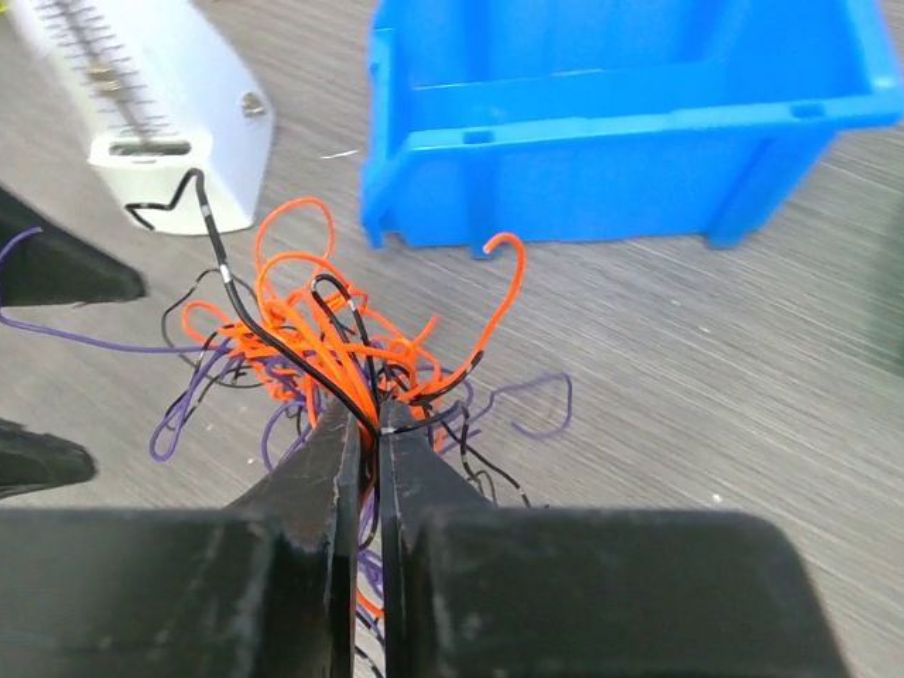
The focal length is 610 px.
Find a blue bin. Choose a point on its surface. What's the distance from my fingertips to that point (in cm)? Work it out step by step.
Where the fingertips would meet: at (370, 410), depth ≈ 14.9 cm
Blue bin: at (514, 76), depth ≈ 40.9 cm
Forward = object depth − fingertip depth = 40.9 − 14.9 = 26.0 cm
Right of the fingertips ≈ 9.1 cm
Down from the fingertips ≈ -19.4 cm
Distance = √(forward² + right² + down²) = √(26.0² + 9.1² + (-19.4)²) = 33.7 cm
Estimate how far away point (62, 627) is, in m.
0.031
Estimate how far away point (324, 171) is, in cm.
41.9
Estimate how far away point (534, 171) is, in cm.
29.4
